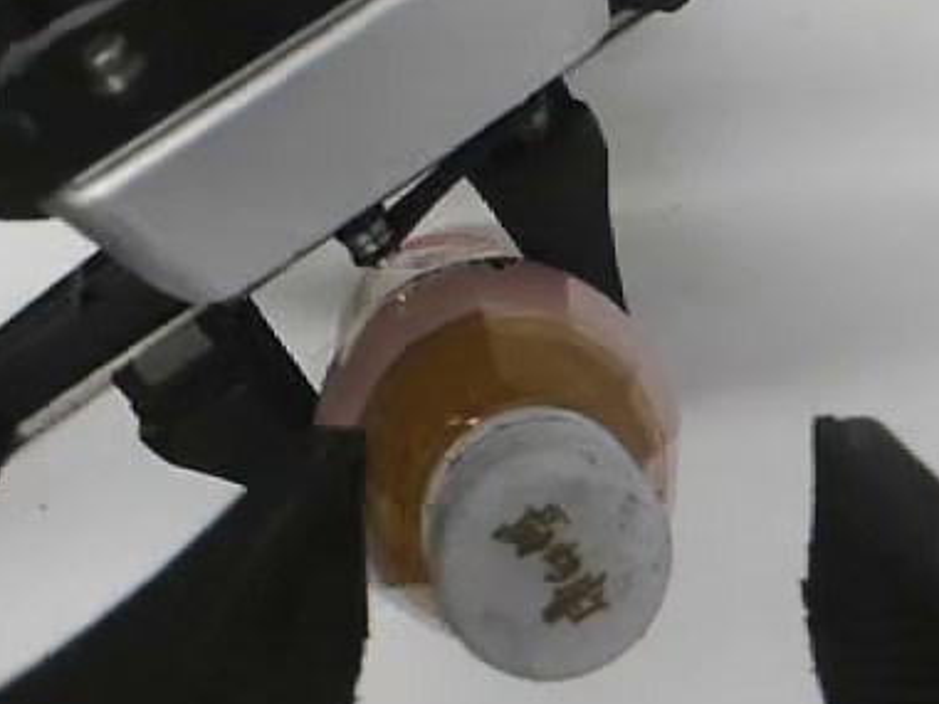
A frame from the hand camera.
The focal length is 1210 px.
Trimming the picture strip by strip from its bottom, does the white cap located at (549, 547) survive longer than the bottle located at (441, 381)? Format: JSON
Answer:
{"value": "no"}
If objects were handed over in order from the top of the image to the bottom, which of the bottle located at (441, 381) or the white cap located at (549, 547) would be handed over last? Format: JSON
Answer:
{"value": "the white cap"}
